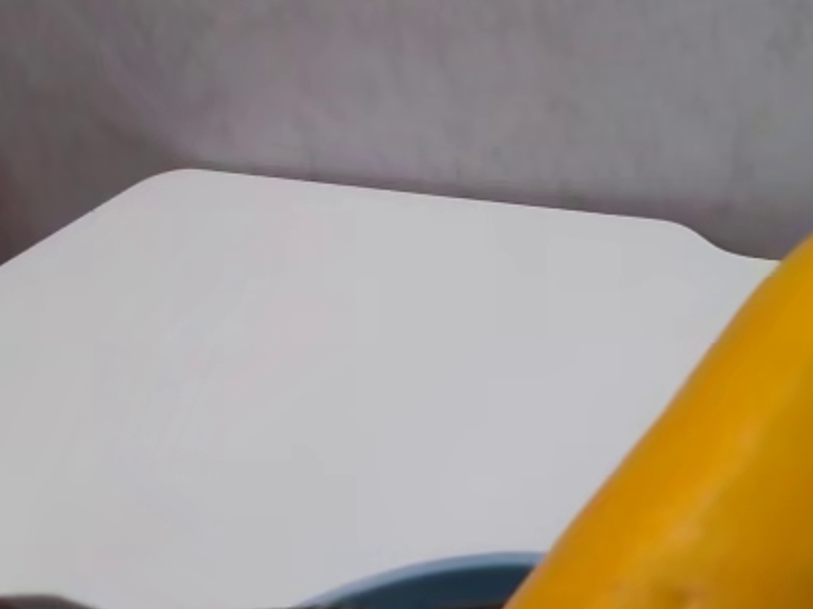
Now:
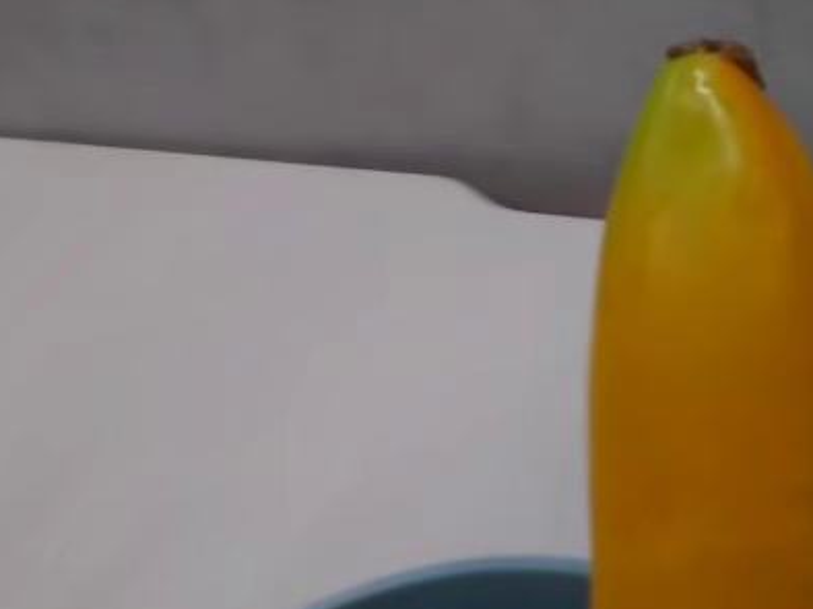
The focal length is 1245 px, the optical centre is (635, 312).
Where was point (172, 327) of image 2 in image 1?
[447, 354]
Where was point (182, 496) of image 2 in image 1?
[472, 507]
